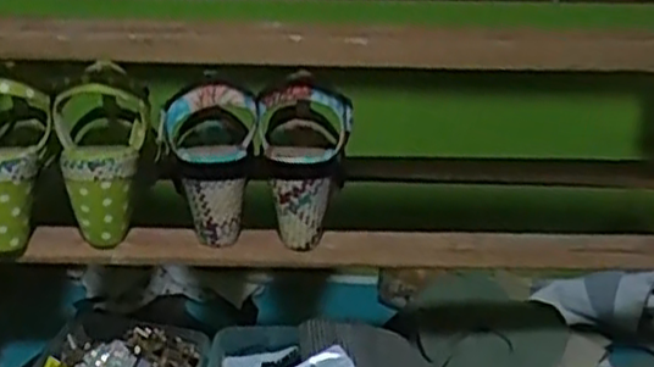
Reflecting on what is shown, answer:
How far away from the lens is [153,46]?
0.623 metres

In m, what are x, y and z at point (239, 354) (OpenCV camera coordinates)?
(-0.095, 0.187, 0.916)

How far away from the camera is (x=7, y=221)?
67.3 cm

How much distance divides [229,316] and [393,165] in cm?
31.8

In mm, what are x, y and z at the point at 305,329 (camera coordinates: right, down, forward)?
(-23, 155, 891)

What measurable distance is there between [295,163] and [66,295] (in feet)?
1.727

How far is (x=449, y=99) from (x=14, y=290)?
0.601 meters

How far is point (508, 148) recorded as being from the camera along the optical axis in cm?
103.7

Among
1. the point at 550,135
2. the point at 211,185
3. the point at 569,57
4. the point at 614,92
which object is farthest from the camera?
the point at 550,135

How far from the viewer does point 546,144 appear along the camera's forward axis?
0.996 meters

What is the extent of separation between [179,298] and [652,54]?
0.640 m

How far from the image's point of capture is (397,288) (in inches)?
40.45

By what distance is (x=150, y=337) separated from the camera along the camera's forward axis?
88.1 cm

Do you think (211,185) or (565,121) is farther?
(565,121)

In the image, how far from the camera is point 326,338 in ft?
2.917

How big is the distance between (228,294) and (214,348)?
14.4cm

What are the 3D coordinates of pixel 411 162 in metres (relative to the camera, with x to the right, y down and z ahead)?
(0.085, -0.021, 0.849)

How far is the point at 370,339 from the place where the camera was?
896 millimetres

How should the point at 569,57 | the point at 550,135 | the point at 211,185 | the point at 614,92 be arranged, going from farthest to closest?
the point at 550,135 → the point at 614,92 → the point at 211,185 → the point at 569,57

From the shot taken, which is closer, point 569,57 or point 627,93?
point 569,57

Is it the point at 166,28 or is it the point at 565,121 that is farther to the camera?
the point at 565,121

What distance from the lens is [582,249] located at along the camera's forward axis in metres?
0.756

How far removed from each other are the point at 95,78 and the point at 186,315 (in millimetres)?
438
